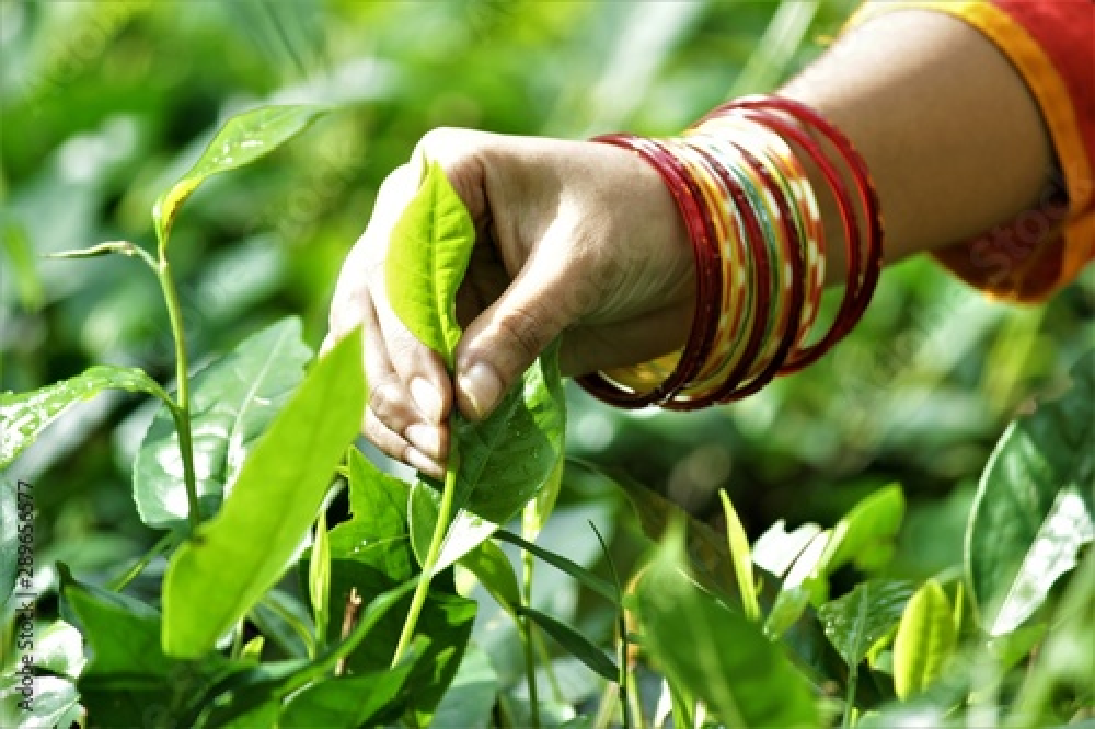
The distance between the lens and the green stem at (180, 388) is 19.1 in.
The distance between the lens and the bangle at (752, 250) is 22.4 in.
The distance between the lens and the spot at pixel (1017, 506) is 22.1 in.
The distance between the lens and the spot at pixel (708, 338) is 22.3 in.
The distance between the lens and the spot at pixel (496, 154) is 20.9 in.
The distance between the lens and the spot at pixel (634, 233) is 21.5 in.
